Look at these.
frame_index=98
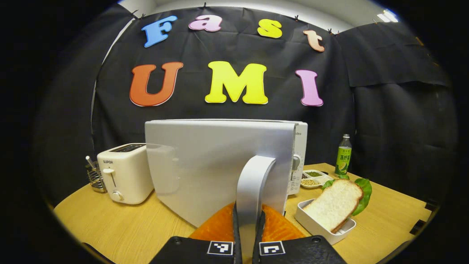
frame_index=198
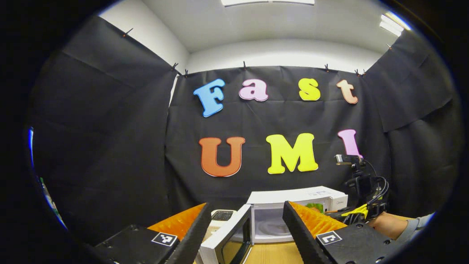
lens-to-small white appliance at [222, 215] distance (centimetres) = 50.3
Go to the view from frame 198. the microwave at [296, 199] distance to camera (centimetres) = 44.7
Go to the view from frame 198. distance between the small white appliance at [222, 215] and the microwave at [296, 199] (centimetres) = 31.1
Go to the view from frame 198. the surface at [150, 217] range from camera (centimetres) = 63.8
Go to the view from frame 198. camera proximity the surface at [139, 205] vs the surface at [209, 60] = surface at [139, 205]
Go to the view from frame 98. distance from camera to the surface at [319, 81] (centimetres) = 77.1
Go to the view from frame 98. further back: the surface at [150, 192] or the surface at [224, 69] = surface at [224, 69]
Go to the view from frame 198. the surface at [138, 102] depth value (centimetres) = 77.1
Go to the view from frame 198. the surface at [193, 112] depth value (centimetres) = 103.9
